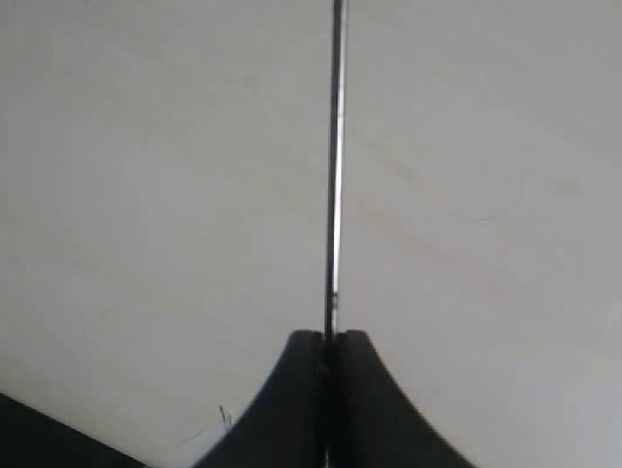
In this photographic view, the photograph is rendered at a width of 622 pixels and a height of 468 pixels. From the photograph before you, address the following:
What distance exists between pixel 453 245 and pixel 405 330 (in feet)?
0.18

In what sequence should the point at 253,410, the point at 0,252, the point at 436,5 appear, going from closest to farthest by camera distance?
the point at 253,410, the point at 0,252, the point at 436,5

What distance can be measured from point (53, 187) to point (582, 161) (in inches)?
11.75

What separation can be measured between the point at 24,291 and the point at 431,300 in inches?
8.63

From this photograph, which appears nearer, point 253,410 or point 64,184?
point 253,410

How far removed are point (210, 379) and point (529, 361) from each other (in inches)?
6.99

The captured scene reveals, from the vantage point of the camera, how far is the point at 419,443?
0.08m

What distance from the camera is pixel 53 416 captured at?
0.31 meters

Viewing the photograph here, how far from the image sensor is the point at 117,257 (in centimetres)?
31.8

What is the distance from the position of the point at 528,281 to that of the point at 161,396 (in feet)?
0.70

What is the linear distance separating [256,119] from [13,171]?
0.13m

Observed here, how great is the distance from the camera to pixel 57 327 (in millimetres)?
314

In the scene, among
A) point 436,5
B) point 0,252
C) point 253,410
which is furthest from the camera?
point 436,5

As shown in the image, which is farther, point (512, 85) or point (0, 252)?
point (512, 85)

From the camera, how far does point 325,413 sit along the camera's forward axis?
0.11 m

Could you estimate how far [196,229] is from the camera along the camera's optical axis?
0.32m

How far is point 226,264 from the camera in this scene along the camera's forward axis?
0.32m

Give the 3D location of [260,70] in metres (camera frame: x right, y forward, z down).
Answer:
(-0.029, 0.328, -0.093)

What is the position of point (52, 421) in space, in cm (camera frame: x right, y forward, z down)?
(-13.4, 31.2, 9.7)

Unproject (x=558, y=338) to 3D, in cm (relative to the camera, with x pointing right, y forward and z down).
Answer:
(14.1, 33.2, 5.9)

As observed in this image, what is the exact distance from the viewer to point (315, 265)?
1.066 ft

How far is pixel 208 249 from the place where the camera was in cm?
32.1

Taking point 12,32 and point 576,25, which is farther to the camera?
point 576,25
